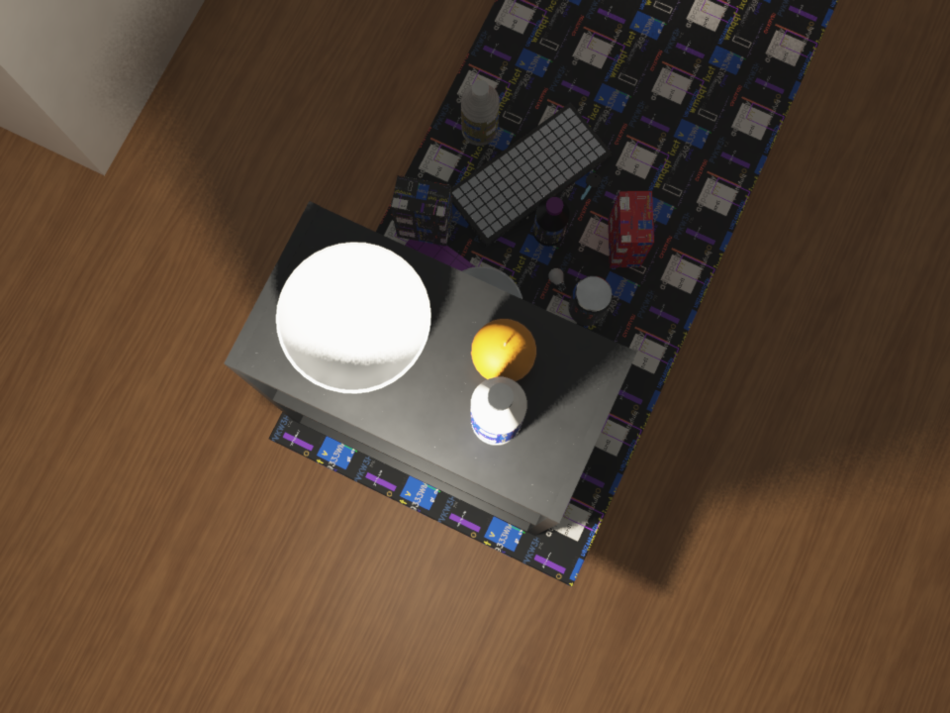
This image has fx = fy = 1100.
### nearer the camera? point [589, 567] or the bottle at [550, 221]
A. point [589, 567]
B. the bottle at [550, 221]
B.

### distance from camera to the box at [630, 229]?
A. 2.9 ft
B. 6.3 ft
B.

### What's the distance to point [710, 614] from the camera position?
A. 4.4 ft
B. 8.9 ft
B.

### Point [567, 212] vs point [352, 382]: is the first one nearer the camera?
A. Yes
B. No
B.

### What is the depth value of point [414, 518]?
A. 4.3 ft
B. 9.1 ft
B.

### depth of point [334, 216]
A. 4.9 ft
B. 3.4 ft
A.

